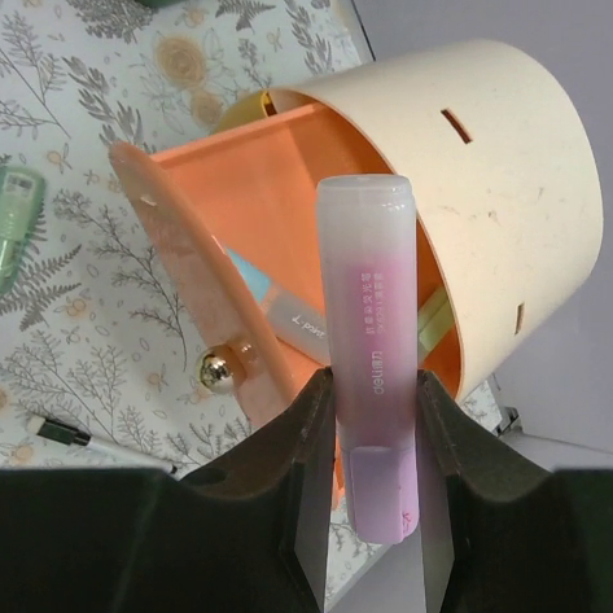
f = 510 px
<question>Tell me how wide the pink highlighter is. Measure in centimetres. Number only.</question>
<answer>2.2</answer>
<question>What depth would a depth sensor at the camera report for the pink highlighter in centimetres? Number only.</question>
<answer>11.5</answer>
